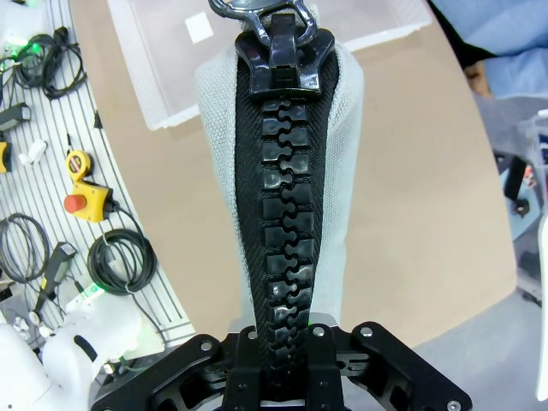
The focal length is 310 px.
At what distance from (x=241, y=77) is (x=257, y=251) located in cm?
5.5

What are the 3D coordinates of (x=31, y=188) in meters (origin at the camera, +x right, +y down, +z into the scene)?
(-0.629, -0.059, 0.629)

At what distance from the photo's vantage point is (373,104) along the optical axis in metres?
0.438

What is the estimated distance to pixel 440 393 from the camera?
7.0 cm

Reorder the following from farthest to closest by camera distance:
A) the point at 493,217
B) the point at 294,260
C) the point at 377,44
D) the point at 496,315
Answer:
the point at 496,315
the point at 493,217
the point at 377,44
the point at 294,260

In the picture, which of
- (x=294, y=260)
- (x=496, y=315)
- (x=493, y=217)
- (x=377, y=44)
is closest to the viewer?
(x=294, y=260)

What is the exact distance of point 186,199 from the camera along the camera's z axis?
0.477m

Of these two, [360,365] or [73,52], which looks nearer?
[360,365]

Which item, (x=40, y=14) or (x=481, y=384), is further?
(x=481, y=384)

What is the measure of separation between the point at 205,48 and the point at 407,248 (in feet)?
1.489

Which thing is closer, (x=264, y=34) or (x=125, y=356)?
(x=264, y=34)

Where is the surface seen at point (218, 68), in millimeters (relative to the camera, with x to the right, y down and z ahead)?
(-19, -48, 97)

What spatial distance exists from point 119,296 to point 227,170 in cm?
65.1

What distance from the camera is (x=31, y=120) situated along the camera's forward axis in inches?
23.75

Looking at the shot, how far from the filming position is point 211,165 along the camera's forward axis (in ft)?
1.530

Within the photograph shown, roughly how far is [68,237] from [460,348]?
1.924 metres

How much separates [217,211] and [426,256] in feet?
1.141

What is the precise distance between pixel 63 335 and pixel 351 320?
515 mm

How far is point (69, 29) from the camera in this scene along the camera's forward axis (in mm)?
562

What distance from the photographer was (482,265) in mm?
467

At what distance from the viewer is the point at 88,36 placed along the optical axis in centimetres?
43.9

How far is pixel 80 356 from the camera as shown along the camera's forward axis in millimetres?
425

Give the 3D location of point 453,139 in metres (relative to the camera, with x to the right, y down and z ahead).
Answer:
(0.289, -0.116, 0.438)
